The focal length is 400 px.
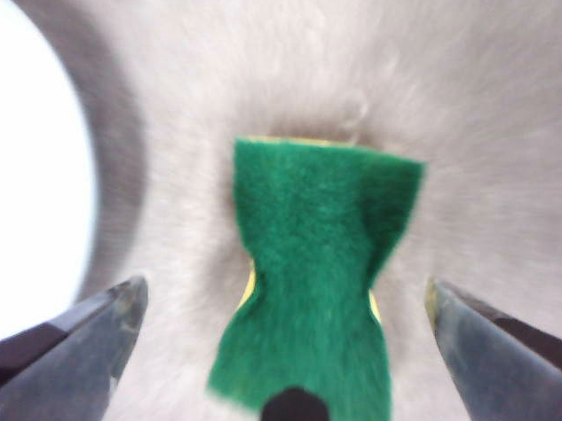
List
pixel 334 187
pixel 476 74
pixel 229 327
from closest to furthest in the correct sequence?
1. pixel 229 327
2. pixel 334 187
3. pixel 476 74

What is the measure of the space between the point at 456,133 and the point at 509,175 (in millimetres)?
27

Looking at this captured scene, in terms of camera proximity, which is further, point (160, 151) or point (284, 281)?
point (160, 151)

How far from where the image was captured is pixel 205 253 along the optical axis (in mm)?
174

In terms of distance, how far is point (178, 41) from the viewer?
0.17m

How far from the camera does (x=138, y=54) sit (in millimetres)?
175

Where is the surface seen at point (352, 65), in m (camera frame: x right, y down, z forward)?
(0.029, -0.061, 0.166)

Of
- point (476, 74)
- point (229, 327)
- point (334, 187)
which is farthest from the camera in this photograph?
point (476, 74)

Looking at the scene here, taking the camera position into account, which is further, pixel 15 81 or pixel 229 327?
pixel 15 81

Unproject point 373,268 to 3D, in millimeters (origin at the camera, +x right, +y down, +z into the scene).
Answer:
(33, 21, 144)

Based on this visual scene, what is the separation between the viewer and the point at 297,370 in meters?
0.14

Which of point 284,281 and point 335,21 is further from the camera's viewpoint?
point 335,21

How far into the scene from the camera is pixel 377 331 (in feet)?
0.48

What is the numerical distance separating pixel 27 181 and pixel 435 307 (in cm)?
17.1

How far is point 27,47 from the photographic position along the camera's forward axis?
0.520 ft

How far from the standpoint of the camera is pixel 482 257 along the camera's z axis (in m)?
0.16

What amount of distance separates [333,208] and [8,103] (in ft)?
0.49

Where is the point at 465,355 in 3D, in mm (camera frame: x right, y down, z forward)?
(43, 34, 93)

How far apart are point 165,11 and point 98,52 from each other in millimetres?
34

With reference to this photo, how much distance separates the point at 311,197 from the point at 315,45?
0.233ft

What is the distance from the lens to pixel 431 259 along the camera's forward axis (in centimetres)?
16.5

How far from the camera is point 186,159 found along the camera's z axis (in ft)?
0.57

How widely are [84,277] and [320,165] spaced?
11.8 centimetres
